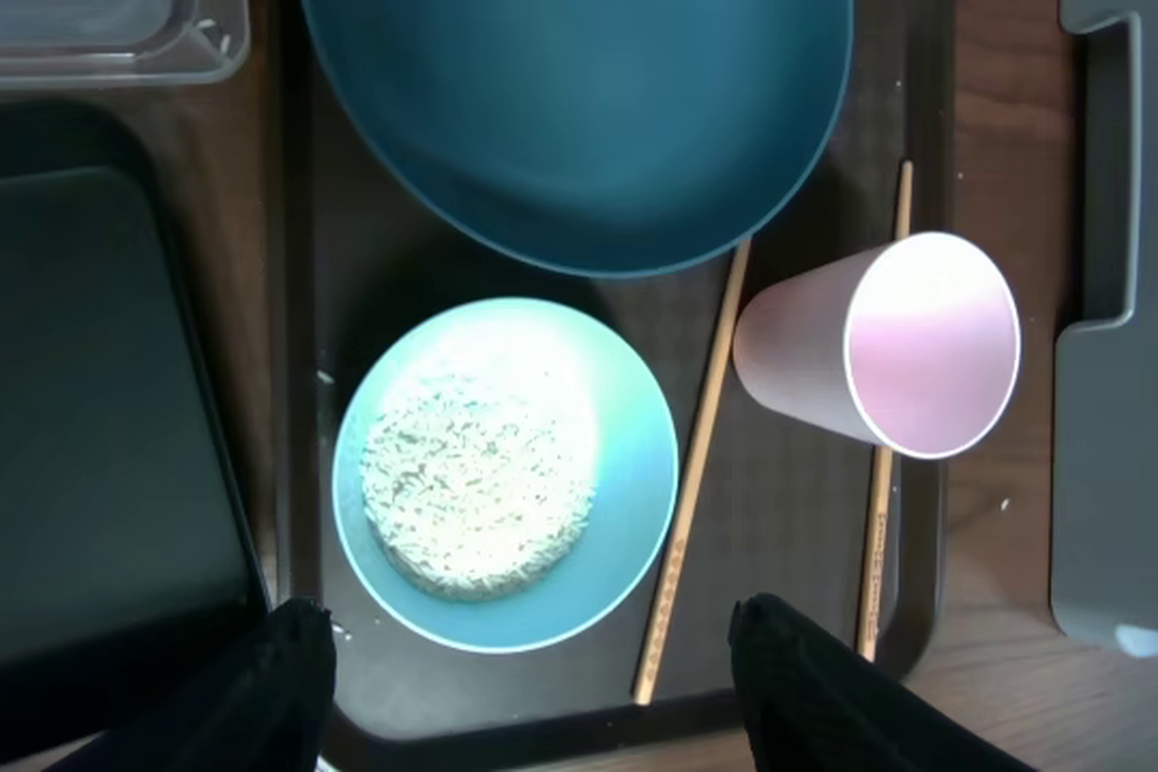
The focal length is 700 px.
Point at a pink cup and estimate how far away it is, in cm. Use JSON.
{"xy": [876, 350], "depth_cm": 28.8}
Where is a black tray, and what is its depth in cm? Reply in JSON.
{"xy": [451, 708], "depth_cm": 27.9}
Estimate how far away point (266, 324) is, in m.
0.253
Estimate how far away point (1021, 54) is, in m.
0.350
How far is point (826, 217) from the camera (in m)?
0.320
